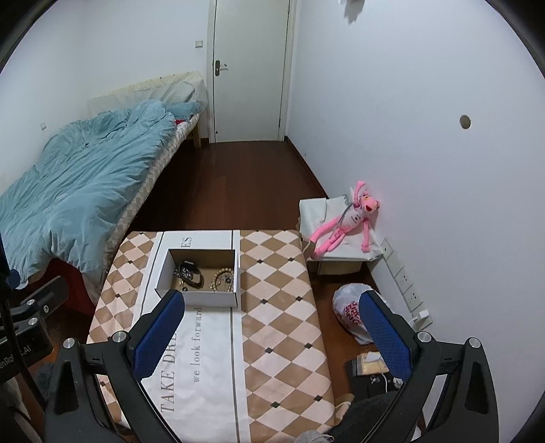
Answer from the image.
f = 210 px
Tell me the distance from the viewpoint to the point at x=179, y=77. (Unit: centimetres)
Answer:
164.3
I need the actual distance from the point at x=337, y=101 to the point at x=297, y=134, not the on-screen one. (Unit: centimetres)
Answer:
93.9
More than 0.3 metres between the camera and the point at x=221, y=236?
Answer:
yes
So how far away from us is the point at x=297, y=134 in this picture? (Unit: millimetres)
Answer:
2041
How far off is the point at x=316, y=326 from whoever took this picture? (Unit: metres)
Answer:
0.434
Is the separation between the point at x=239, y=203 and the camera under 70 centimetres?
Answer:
no
